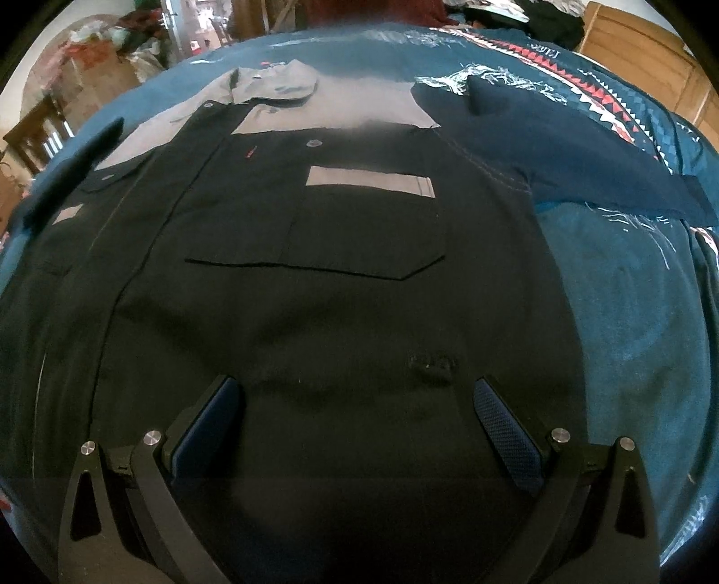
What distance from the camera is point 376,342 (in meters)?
0.102

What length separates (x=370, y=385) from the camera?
96 millimetres

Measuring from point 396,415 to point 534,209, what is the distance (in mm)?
142

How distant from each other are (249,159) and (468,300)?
0.572ft

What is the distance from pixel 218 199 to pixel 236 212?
0.023 m

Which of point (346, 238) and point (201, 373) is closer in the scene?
point (201, 373)

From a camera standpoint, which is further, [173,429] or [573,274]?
[573,274]

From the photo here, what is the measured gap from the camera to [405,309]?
110mm

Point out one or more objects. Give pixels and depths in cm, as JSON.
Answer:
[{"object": "shirt", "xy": [315, 270], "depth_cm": 11.9}]

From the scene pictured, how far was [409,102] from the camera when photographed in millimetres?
231

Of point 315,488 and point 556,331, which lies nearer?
point 315,488

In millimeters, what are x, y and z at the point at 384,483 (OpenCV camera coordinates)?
(9, 60, 77)

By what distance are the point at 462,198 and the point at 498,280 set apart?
5.7 centimetres

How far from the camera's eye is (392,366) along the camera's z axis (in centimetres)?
9.8

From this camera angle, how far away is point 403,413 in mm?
91

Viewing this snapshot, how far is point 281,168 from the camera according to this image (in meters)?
0.161

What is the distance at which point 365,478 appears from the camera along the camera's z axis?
0.078 meters

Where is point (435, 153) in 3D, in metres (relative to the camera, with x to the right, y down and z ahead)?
(0.054, -0.102, 0.169)
